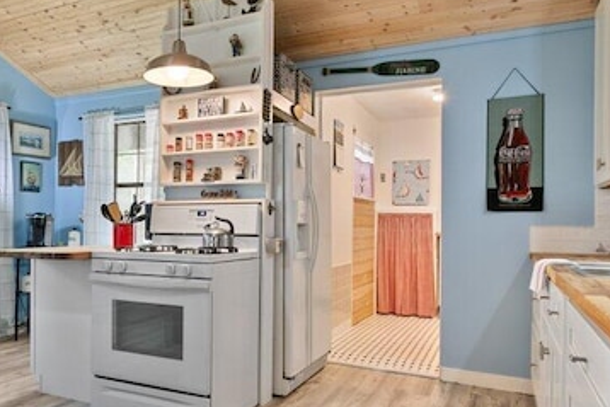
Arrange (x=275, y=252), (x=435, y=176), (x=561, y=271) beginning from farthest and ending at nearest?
(x=435, y=176)
(x=275, y=252)
(x=561, y=271)

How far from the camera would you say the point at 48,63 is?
4645 millimetres

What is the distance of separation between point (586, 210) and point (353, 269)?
2.63 metres

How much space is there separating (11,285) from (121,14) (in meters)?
2.76

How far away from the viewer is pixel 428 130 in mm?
6746

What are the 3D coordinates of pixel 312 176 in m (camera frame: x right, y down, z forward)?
(0.04, -0.20, 3.67)

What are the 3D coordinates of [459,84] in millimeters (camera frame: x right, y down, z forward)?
(1084, -861, 3793)

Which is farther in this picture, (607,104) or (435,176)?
(435,176)

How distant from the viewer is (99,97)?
16.6 feet

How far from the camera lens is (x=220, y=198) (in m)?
3.34

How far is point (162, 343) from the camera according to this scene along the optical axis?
2589 mm

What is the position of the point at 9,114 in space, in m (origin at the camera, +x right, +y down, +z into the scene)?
(-2.95, -0.89, 4.68)

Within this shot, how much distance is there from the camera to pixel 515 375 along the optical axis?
142 inches

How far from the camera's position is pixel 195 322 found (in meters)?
2.52

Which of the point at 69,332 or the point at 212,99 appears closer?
the point at 69,332

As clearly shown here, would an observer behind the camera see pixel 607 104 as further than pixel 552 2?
No

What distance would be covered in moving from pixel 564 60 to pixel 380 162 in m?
3.38

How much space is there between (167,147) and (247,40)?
937 millimetres

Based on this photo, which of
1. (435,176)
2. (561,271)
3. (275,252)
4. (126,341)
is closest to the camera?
(561,271)

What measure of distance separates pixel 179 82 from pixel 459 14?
77.8 inches

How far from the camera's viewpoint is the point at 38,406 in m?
2.86

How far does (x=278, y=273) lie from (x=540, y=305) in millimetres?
1499

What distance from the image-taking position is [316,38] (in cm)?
393
